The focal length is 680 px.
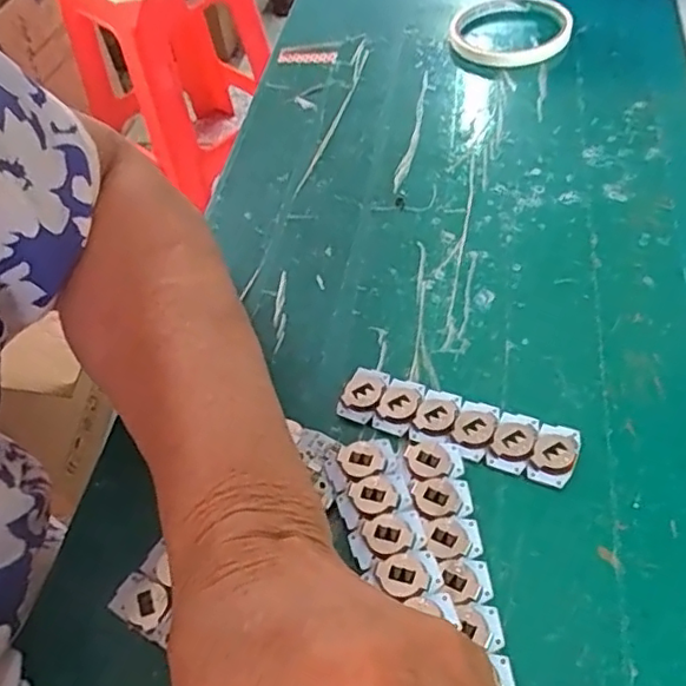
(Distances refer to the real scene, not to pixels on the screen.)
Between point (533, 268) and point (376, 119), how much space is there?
0.583ft

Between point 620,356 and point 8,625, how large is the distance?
28.6 cm

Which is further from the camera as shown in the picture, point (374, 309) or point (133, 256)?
point (374, 309)

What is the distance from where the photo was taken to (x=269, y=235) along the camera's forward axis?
40.9cm

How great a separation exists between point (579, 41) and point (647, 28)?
1.95 inches

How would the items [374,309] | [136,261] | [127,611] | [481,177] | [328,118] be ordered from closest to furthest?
[127,611], [136,261], [374,309], [481,177], [328,118]

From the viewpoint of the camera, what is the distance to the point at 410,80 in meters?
0.50

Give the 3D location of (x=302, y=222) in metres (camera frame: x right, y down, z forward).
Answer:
(-0.024, -0.071, 0.412)

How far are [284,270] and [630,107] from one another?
251 millimetres

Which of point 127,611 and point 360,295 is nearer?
point 127,611

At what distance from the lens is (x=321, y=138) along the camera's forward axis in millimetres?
476

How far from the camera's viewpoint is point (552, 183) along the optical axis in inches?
16.20

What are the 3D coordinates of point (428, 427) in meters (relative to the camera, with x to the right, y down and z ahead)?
(0.039, 0.038, 0.302)

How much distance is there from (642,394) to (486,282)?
0.332 ft

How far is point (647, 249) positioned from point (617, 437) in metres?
0.13

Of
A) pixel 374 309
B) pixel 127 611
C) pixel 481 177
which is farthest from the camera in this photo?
pixel 481 177

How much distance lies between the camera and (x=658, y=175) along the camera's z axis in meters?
0.40

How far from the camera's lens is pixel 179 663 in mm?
171

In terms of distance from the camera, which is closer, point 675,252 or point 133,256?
point 133,256

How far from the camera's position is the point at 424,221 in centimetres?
40.2

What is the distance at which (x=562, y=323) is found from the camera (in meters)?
0.34

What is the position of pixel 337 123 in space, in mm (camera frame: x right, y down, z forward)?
(-3, -151, 483)

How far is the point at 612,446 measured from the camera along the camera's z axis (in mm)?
289
